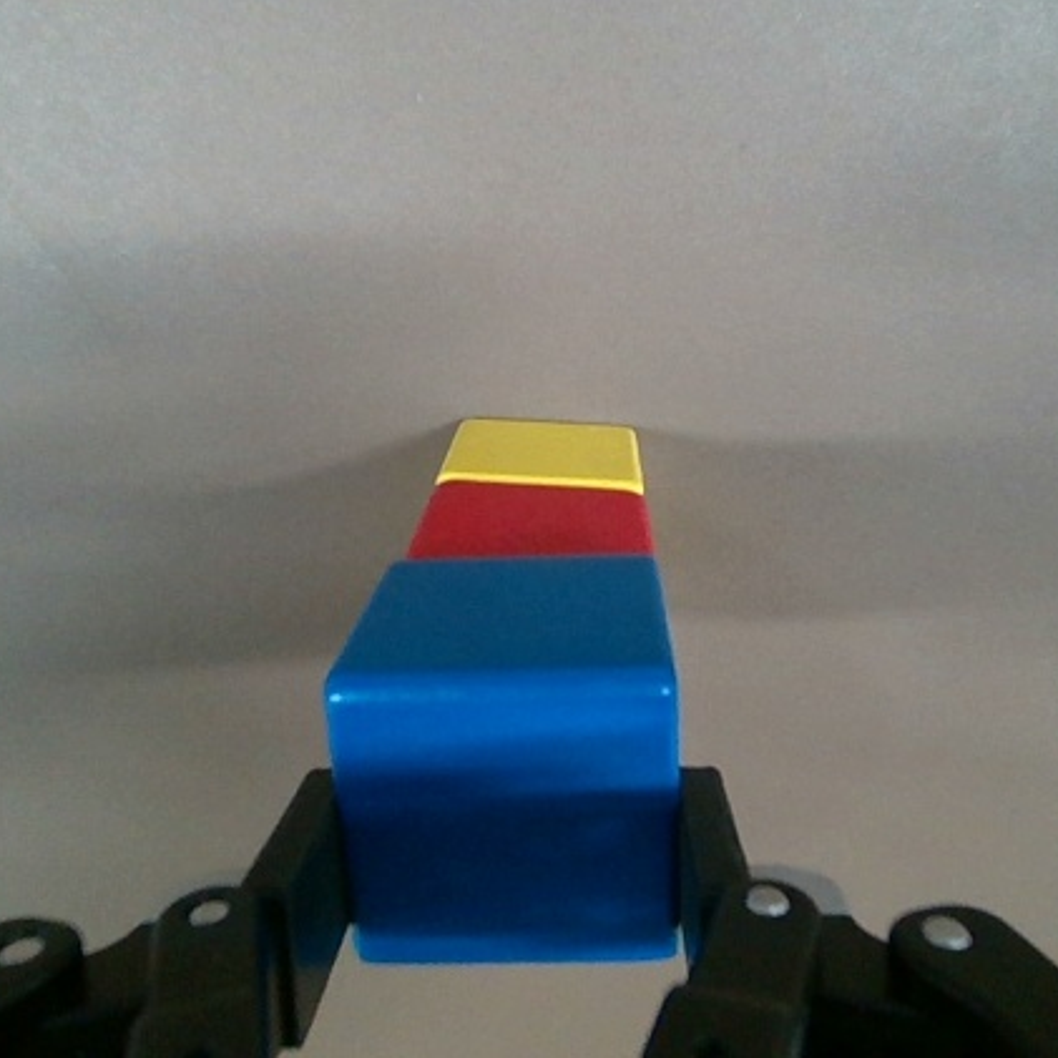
Please tell me the depth of the red block at column 473, row 518 as seen from the camera. Answer: Approximately 20.6 cm.
Before I pick it up, is the blue block at column 501, row 692 wider than 9 cm? Write 1 for yes and 0 for no. Answer: 0
Say which is nearer to the lens: the yellow block at column 501, row 453 or the blue block at column 501, row 692. Answer: The blue block, it seems.
